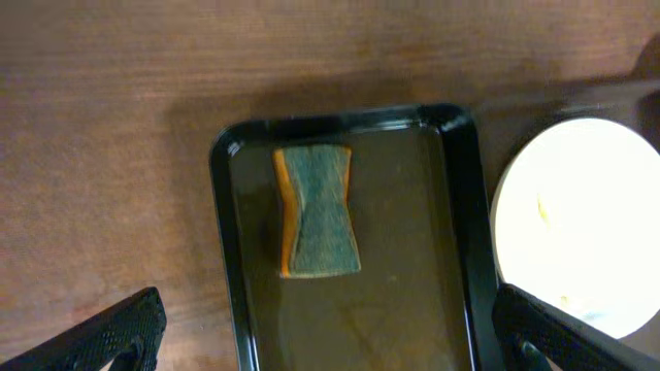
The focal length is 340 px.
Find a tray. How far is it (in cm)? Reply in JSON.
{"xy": [395, 317], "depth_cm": 26.8}
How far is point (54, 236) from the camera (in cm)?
23.0
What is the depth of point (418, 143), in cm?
27.7
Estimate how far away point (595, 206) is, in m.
0.307
